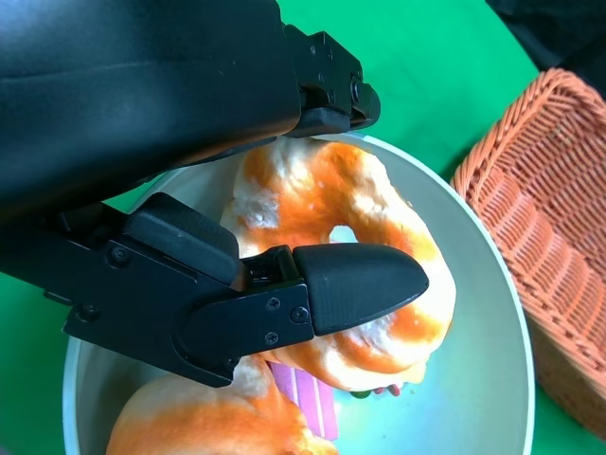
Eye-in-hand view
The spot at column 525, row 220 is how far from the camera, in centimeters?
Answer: ~33.1 centimeters
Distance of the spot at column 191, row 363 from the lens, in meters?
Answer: ~0.077 meters
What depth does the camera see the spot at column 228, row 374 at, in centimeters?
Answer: ~8.3 centimeters
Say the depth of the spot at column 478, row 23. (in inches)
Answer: ~15.9 inches
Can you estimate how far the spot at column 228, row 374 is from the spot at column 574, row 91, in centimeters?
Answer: ~33.7 centimeters
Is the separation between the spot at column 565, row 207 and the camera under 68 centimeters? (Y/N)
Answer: Y
